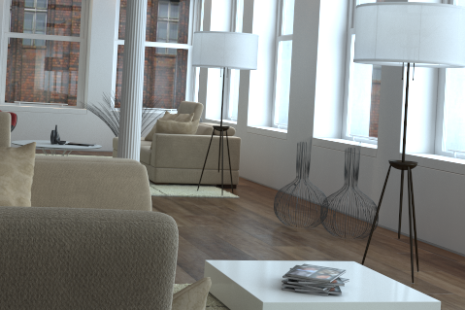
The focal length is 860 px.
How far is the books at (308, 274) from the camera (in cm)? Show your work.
Endpoints: (283, 275), (334, 279)
True span ~ 25.4 cm
Apparent span = sqrt((334 - 283)**2 + (279 - 275)**2) = 51 px
Distance from the camera = focal length * true span / apparent span = 860 * 25.4 / 51 = 428.3 cm
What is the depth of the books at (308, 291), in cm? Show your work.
Endpoints: (280, 290), (336, 294)
True span ~ 27.4 cm
Apparent span = sqrt((336 - 280)**2 + (294 - 290)**2) = 56 px
Distance from the camera = focal length * true span / apparent span = 860 * 27.4 / 56 = 420.8 cm
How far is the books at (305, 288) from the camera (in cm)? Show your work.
Endpoints: (281, 285), (335, 291)
True span ~ 26.5 cm
Apparent span = sqrt((335 - 281)**2 + (291 - 285)**2) = 54 px
Distance from the camera = focal length * true span / apparent span = 860 * 26.5 / 54 = 422.0 cm
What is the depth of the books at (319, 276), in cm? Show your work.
Endpoints: (284, 275), (347, 281)
True span ~ 31.3 cm
Apparent span = sqrt((347 - 284)**2 + (281 - 275)**2) = 63 px
Distance from the camera = focal length * true span / apparent span = 860 * 31.3 / 63 = 427.3 cm
